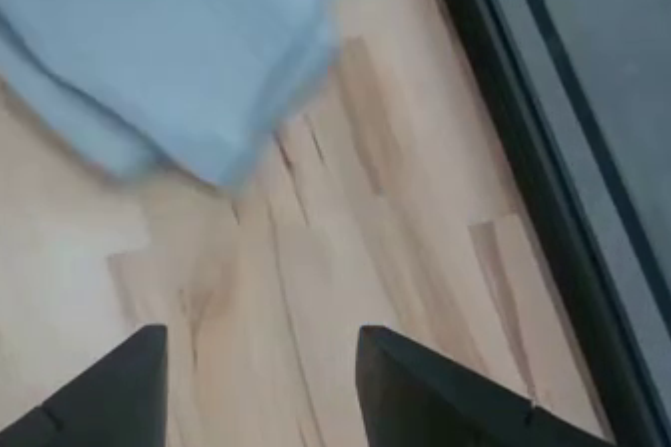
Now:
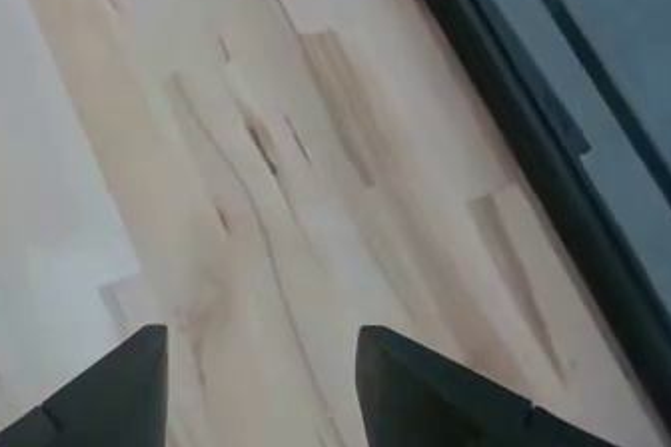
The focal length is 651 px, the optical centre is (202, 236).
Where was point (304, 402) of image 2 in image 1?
[291, 396]
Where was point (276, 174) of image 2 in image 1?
[291, 171]
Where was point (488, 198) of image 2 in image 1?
[489, 224]
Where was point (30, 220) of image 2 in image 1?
[46, 181]
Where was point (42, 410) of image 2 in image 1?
on the gripper
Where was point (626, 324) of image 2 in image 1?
[602, 362]
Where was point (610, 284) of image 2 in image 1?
[592, 322]
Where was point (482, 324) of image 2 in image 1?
[468, 344]
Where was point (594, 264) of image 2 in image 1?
[580, 301]
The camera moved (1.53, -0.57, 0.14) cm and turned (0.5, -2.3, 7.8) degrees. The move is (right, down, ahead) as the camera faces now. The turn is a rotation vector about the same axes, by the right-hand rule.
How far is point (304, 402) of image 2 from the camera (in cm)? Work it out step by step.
In image 1: (291, 396)
Lens distortion: small
Without the rotation = (291, 396) rotated by (-0.5, 2.3, -7.8) degrees = (339, 388)
Shift in x = 339 - 304 = 35 px
Pixels from centre = 339 - 202 = 137 px
Depth = (focal length * move right - pixels from centre * move ahead) / shift = (651 * 1.53 - 137 * 0.14) / 35 = (996.03 - 19.18) / 35 = 976.85 / 35 = 27.9 cm
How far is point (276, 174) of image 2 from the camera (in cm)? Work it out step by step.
In image 1: (291, 171)
Lens distortion: small
Without the rotation = (291, 171) rotated by (-0.5, 2.3, -7.8) degrees = (308, 163)
Shift in x = 308 - 276 = 32 px
Pixels from centre = 308 - 202 = 106 px
Depth = (focal length * move right - pixels from centre * move ahead) / shift = (651 * 1.53 - 106 * 0.14) / 32 = (996.03 - 14.84) / 32 = 981.19 / 32 = 30.7 cm
